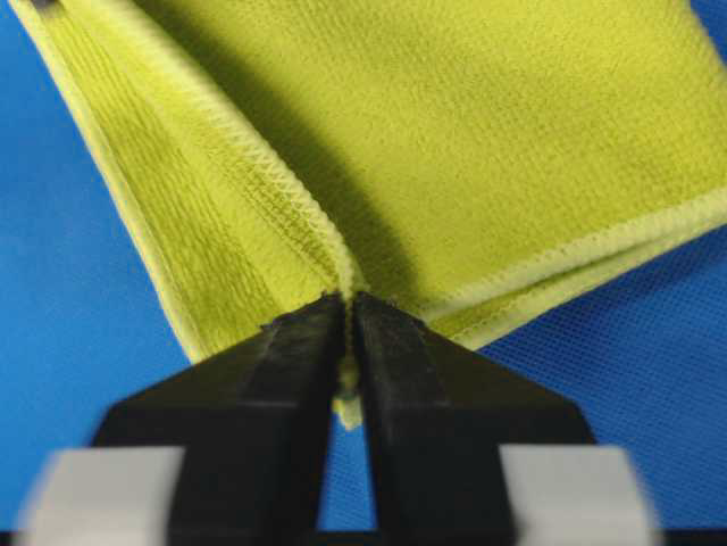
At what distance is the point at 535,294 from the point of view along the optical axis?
17.2 cm

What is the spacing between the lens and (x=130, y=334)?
0.190 metres

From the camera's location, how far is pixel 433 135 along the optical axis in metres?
0.175

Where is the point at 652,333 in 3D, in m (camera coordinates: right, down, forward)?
(0.067, 0.011, 0.169)

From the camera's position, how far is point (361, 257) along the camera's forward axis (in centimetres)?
17.5

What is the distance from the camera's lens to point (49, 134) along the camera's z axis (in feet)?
0.617

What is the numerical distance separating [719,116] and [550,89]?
3.8cm

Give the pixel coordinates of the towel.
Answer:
[511, 137]

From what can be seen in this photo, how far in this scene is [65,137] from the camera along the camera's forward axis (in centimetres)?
18.8

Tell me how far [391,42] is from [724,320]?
0.100 metres

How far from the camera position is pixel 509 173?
17.2 cm

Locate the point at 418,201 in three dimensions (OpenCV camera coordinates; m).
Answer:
(0.014, -0.019, 0.175)

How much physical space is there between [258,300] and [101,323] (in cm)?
4.4

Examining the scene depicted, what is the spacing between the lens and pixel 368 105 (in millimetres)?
177

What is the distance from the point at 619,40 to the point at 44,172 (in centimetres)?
14.4
